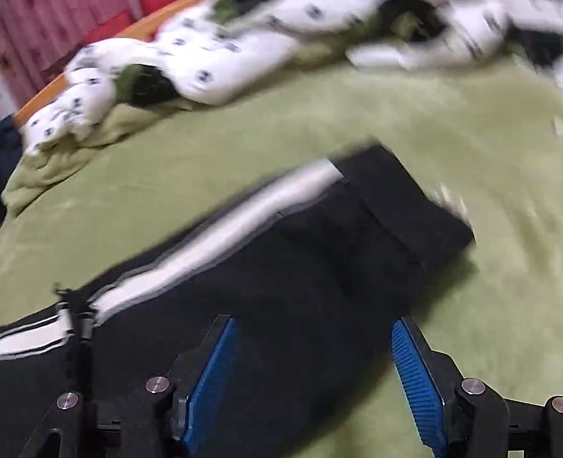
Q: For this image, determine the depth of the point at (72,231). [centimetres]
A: 52.9 centimetres.
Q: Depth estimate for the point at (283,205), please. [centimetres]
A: 30.2 centimetres.
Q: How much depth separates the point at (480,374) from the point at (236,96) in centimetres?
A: 48.8 centimetres.
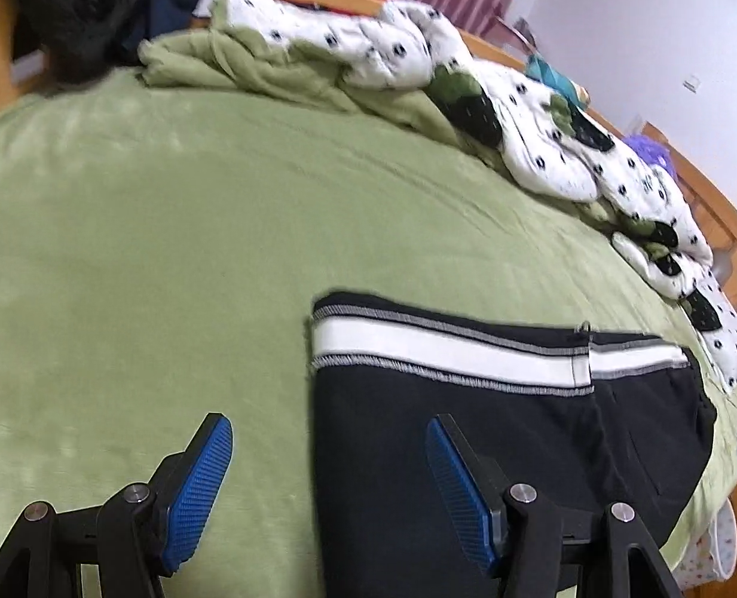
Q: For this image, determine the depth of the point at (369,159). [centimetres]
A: 54.3 centimetres.
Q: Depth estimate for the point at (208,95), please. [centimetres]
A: 56.0 centimetres.
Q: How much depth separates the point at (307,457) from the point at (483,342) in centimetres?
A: 7.7 centimetres.
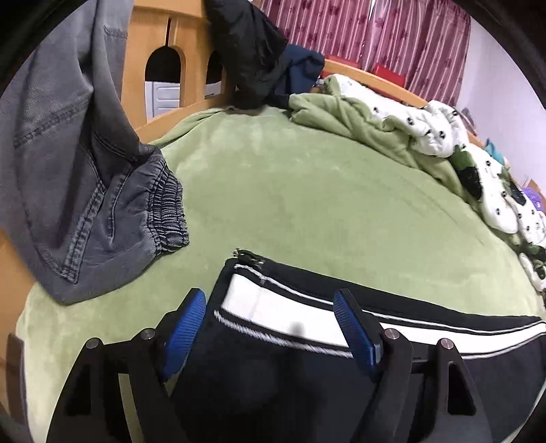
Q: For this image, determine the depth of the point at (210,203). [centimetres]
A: 26.7 centimetres.
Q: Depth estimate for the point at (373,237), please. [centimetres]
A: 27.4 centimetres.
